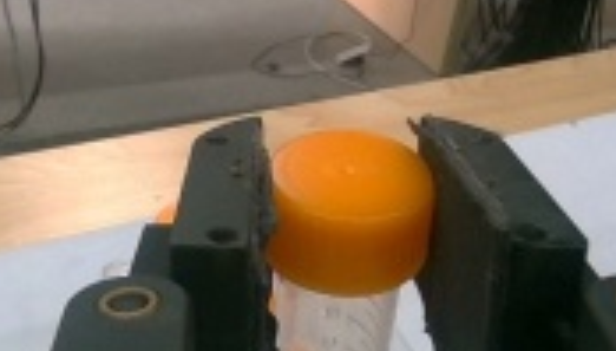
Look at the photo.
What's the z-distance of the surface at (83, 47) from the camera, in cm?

Approximately 192.9 centimetres.

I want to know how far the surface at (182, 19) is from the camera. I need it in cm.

213.9 centimetres or so.

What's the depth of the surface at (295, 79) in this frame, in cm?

The depth is 191.2 centimetres.

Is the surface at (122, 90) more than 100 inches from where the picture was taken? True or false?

false

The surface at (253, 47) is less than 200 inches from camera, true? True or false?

true

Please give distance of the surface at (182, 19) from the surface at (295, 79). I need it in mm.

About 441 millimetres apart.

